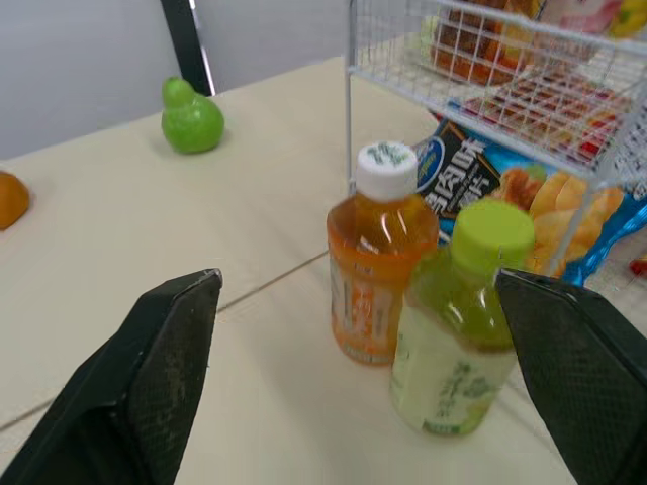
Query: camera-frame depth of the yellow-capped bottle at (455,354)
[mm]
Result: Estimated at 186mm.
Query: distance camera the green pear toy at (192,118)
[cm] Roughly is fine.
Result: That's 46cm.
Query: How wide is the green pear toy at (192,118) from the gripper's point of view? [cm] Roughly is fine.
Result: Somewhere near 7cm.
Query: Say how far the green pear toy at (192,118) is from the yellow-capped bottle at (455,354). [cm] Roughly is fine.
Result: It's about 40cm.
